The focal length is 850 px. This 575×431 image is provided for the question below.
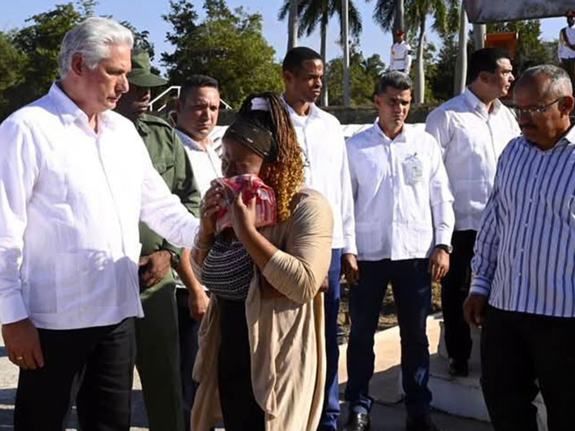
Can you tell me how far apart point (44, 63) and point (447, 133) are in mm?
50035

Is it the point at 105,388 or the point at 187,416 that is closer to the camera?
the point at 105,388

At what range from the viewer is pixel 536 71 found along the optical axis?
3589mm

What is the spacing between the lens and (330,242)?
123 inches

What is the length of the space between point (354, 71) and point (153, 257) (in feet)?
212

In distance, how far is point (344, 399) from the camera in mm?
5474

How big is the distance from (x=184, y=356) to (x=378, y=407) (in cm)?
150

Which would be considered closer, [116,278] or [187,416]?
[116,278]

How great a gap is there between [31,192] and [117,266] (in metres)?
0.42

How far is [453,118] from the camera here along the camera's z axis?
5.31m

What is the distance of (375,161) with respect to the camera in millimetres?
4934

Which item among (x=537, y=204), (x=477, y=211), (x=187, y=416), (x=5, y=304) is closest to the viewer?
(x=5, y=304)

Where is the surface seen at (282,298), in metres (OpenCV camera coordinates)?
(-0.02, 0.30, 3.07)

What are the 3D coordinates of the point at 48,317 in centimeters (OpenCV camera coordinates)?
(-84, 36, 302)

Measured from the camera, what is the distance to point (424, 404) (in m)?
4.84

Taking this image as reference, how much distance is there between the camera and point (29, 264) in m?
3.00

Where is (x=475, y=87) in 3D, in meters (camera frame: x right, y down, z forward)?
(1.20, -0.81, 5.43)

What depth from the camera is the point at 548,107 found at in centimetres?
351

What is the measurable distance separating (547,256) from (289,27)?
39458 millimetres

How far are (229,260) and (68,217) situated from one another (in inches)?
23.2

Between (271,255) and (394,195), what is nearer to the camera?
(271,255)

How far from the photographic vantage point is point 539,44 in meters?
52.7

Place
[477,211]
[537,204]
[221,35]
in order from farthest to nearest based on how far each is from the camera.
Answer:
[221,35], [477,211], [537,204]
